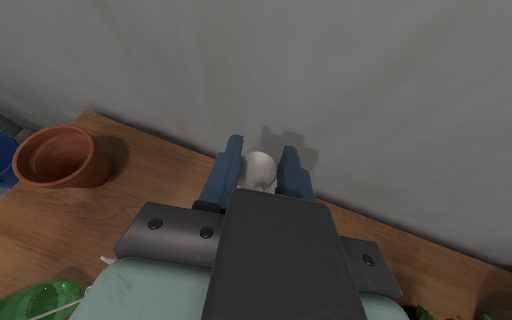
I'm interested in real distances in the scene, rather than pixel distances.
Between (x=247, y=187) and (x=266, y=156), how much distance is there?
0.031m

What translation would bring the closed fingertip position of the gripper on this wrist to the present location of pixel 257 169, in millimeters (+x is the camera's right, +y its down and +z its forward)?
(-3, 13, -3)

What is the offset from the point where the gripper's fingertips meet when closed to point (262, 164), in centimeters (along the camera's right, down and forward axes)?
(0.1, 0.9, -0.1)

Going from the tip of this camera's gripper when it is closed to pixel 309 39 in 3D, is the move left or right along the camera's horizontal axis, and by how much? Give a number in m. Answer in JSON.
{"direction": "right", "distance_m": 0.045}

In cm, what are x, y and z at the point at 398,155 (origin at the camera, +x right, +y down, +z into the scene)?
(20.4, -0.6, 26.6)

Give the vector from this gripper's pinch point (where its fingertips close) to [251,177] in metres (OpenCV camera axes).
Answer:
(-0.008, 0.019, -0.007)

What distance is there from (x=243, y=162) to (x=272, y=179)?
0.092 ft

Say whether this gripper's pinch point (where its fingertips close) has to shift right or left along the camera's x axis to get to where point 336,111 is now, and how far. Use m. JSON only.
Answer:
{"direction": "right", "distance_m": 0.097}

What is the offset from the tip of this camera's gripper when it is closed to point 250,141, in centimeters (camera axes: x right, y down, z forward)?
(-1.5, -3.3, 21.8)

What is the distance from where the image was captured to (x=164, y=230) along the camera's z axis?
63 millimetres

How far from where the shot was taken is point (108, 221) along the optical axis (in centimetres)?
41.0

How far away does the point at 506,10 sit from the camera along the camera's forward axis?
0.382 ft

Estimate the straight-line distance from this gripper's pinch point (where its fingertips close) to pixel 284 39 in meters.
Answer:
0.114

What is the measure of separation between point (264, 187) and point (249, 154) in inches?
1.21

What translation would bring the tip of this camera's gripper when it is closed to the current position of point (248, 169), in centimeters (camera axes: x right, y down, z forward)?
(-1.0, 1.3, -0.4)

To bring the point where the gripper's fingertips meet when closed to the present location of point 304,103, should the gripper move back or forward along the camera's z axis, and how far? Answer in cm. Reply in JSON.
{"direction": "forward", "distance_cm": 8.1}

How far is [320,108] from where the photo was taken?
23.8 cm

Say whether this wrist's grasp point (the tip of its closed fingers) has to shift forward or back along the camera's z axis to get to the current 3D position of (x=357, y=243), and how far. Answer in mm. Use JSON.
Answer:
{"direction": "back", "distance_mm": 83}

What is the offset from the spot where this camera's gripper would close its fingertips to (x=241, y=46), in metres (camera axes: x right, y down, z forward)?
(-0.020, -0.117, 0.041)

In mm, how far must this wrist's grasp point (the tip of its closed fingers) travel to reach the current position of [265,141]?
201
